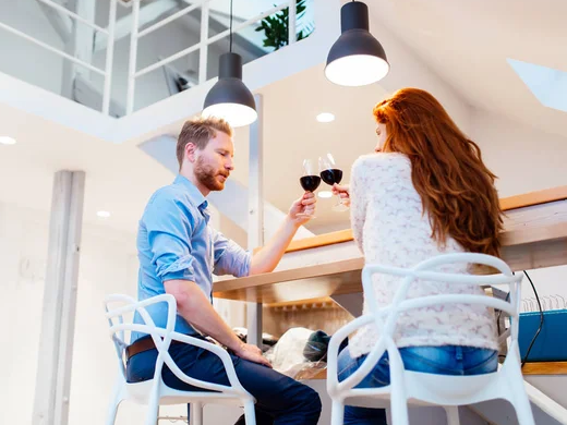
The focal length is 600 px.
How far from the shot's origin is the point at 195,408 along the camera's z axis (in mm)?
2103

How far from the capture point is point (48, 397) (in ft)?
14.0

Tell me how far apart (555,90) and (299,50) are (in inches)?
63.7

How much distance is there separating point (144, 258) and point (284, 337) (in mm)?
1122

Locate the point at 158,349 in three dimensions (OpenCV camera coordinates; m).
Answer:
(-0.29, 0.31, 1.38)

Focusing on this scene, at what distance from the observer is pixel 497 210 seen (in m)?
1.36

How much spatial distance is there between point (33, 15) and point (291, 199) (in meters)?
2.90

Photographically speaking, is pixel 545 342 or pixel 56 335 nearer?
pixel 545 342

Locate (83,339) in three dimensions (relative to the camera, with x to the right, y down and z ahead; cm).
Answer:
(-198, 125, 592)

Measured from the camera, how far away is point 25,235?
559 centimetres

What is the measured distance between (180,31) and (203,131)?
5.34m

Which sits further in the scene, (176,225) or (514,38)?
(514,38)

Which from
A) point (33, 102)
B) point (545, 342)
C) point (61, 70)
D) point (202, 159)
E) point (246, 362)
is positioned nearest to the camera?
point (246, 362)

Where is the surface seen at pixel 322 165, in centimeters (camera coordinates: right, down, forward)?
(13, -16, 206)

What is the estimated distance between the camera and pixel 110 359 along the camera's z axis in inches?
242

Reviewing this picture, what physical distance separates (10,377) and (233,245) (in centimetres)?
405

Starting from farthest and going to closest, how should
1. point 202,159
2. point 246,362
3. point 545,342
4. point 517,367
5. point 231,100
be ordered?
point 231,100 → point 545,342 → point 202,159 → point 246,362 → point 517,367

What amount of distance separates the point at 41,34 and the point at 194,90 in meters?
2.27

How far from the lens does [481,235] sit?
1.30 metres

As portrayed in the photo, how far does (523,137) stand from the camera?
178 inches

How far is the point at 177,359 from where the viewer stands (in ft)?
4.72

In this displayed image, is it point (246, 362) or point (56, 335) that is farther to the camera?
point (56, 335)

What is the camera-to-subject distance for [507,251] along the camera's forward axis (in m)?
1.51
